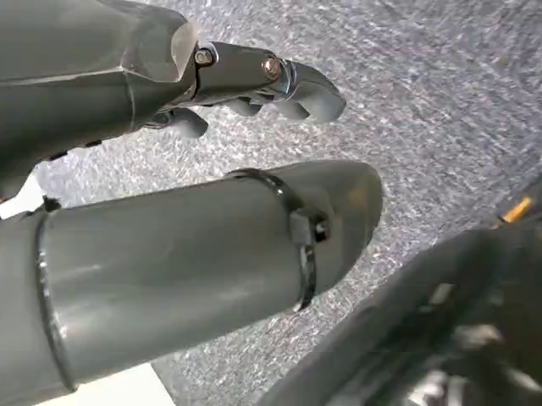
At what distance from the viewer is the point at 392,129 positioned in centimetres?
55.5

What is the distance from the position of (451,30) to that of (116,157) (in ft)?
2.541

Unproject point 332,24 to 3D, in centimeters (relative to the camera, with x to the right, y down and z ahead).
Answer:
(9.6, -28.3, 57.7)

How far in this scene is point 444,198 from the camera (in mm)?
530

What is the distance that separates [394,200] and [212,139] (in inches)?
14.88

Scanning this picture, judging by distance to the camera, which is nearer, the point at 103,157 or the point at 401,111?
the point at 401,111

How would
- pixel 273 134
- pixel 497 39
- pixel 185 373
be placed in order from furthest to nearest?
pixel 185 373
pixel 273 134
pixel 497 39

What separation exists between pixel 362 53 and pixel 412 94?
10.0 cm

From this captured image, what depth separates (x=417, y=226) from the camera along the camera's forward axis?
1.827 feet

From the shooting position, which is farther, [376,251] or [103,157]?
[103,157]

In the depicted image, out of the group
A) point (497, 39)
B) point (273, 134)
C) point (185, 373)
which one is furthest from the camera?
point (185, 373)

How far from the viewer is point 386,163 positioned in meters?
0.566

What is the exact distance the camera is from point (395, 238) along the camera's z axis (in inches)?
22.70

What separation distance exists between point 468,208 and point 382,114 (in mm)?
182

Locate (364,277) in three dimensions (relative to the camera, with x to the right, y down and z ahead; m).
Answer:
(0.155, 0.126, 0.615)

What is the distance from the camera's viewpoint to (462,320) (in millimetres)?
55

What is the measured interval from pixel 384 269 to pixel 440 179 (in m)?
0.166

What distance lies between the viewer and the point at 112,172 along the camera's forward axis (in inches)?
36.82

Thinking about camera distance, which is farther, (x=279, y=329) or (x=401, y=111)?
(x=279, y=329)

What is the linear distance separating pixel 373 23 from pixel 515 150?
0.868 ft

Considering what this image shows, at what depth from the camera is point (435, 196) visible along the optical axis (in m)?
0.536

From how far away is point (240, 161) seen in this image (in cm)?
71.4

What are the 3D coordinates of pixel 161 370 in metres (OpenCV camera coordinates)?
(-0.299, 0.458, 0.964)
